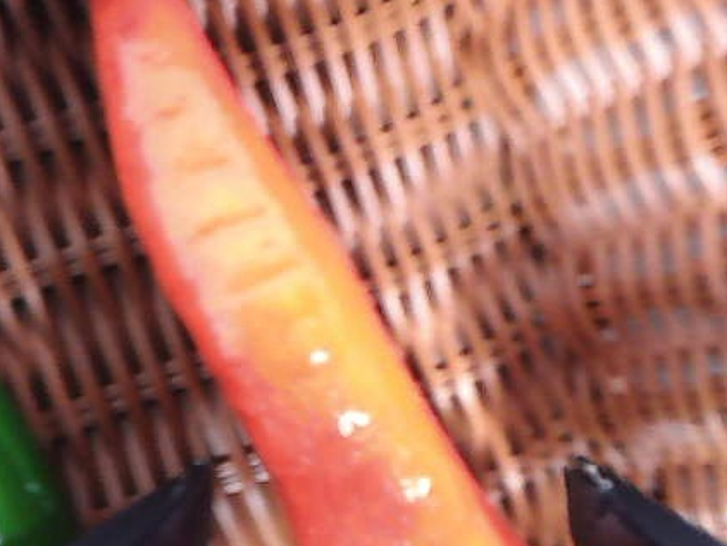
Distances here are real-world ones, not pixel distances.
Euclidean distance pixel (529, 281) to pixel (571, 205) = 17 mm
estimated depth of pixel (424, 167) = 146 mm
camera depth of pixel (38, 417) = 133 mm
pixel (54, 23) to pixel (155, 68) straight line = 35 mm
camera depth of pixel (155, 68) = 113 mm
distance from camera to pixel (180, 433) = 137 mm
